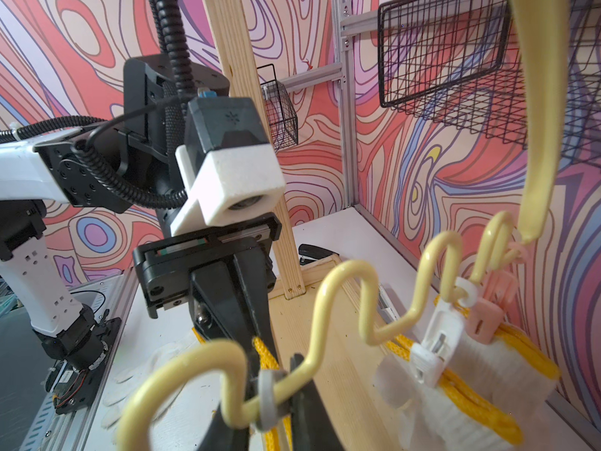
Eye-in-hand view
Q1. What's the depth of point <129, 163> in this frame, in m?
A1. That's 0.195 meters.

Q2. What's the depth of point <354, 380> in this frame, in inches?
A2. I'd say 16.8 inches.

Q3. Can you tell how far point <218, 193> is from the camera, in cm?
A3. It's roughly 10.0 centimeters from the lens.

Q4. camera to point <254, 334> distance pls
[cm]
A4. About 14.7 centimeters.

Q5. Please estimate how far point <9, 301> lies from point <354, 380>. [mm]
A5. Approximately 1040 millimeters.

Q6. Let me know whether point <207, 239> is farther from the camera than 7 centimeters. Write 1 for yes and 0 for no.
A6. 1

